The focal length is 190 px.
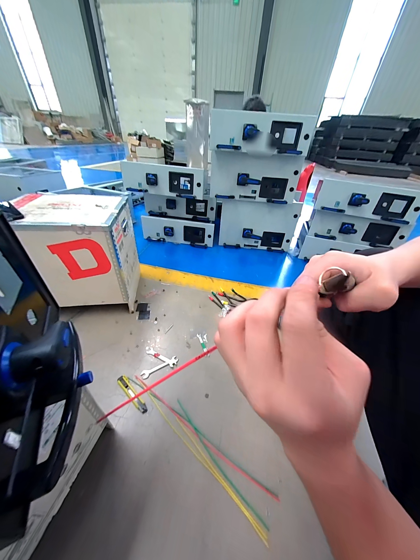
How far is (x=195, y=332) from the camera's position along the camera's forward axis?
90.8cm

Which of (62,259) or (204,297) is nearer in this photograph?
(62,259)

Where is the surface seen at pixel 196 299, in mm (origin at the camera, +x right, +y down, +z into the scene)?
(-76, 111, 1088)

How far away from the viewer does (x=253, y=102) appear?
1666 millimetres

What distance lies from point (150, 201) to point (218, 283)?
0.890m

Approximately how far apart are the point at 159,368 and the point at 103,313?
1.418 ft

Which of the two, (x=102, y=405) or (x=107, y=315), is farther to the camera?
(x=107, y=315)

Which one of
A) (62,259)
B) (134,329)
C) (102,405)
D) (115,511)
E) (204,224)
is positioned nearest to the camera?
(115,511)

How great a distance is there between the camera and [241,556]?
1.475 feet

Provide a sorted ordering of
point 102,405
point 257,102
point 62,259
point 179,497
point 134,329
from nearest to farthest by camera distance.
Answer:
point 179,497
point 102,405
point 62,259
point 134,329
point 257,102

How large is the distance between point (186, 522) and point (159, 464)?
0.134 metres

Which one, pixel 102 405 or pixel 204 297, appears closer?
pixel 102 405

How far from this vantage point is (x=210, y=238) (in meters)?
1.553

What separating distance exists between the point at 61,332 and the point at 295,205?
5.038 feet

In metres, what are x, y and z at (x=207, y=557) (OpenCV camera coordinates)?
(-0.005, 0.642, 0.446)

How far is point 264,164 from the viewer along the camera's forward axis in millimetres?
1213

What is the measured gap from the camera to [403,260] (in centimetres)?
24.3

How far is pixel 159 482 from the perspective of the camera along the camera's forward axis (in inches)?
20.39

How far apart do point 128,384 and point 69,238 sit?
1.872 ft

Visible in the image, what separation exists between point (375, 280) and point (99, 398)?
79.6cm

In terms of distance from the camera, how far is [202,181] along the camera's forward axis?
131.4cm

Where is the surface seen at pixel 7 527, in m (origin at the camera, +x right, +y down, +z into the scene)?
(-0.168, 0.205, 0.160)

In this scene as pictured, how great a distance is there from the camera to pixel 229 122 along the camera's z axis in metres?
1.071
